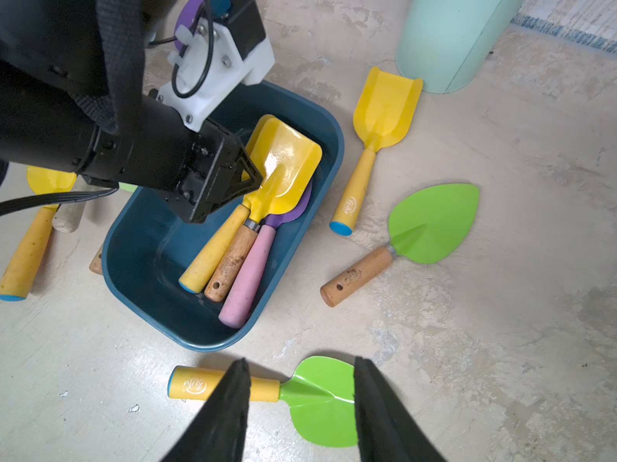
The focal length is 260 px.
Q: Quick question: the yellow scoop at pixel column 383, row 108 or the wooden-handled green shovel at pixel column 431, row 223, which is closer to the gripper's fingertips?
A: The wooden-handled green shovel.
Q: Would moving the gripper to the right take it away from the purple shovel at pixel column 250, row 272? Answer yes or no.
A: Yes.
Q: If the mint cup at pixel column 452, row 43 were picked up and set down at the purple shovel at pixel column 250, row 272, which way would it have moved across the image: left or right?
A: Left.
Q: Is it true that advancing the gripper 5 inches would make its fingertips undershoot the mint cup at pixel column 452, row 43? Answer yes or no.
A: Yes.
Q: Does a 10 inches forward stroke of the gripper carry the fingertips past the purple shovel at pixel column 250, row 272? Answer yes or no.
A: Yes.
